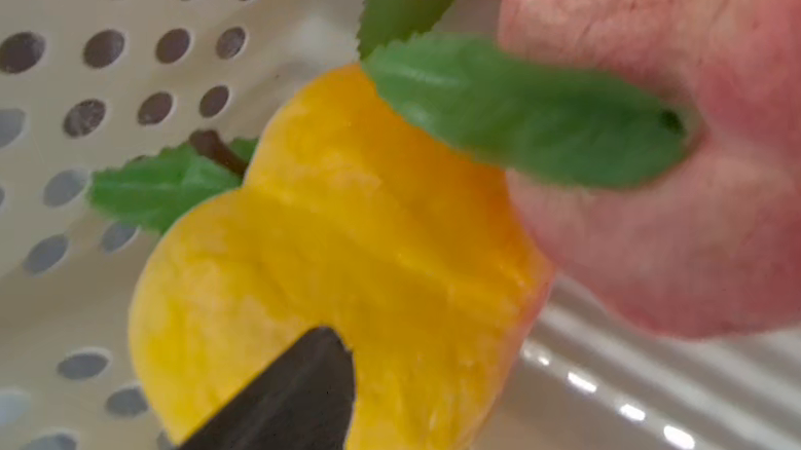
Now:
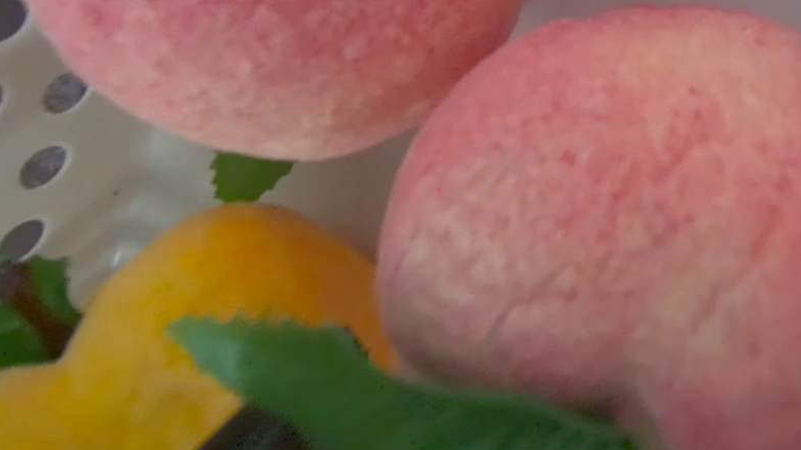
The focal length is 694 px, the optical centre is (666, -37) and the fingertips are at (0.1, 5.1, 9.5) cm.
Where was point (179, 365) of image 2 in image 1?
[310, 158]
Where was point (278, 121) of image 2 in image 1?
out of view
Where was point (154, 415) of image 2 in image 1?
[296, 195]
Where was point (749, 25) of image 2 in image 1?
out of view
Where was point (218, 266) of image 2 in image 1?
[363, 100]
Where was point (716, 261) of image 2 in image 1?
out of view
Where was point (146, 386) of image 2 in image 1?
[288, 177]
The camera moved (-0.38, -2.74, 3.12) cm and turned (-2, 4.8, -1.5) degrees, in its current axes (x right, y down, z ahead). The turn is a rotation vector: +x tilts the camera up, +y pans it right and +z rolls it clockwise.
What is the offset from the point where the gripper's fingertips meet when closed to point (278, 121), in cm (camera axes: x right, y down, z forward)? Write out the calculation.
In image 1: out of view, so can't triangulate
Estimated depth ≈ 8.3 cm
Right of the camera = (x − centre x) × depth / focal length = (278 − 666) × 8.3 / 694 = -4.6 cm
Down from the camera = (y − centre y) × depth / focal length = (121 − (-37)) × 8.3 / 694 = 1.9 cm
From the fingertips = (right, down, depth) − fingertips = (-4.6, 1.9, 8.3) − (0.1, 5.1, 9.5) = (-4.7, -3.2, -1.2) cm
Between the fingers? no
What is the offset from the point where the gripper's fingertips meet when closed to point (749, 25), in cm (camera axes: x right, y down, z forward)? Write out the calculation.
In image 1: out of view, so can't triangulate
Estimated depth ≈ 8.1 cm
Right of the camera = (x − centre x) × depth / focal length = (749 − 666) × 8.1 / 694 = 1.0 cm
Down from the camera = (y − centre y) × depth / focal length = (25 − (-37)) × 8.1 / 694 = 0.7 cm
From the fingertips = (right, down, depth) − fingertips = (1.0, 0.7, 8.1) − (0.1, 5.1, 9.5) = (0.9, -4.4, -1.4) cm
Between the fingers? no
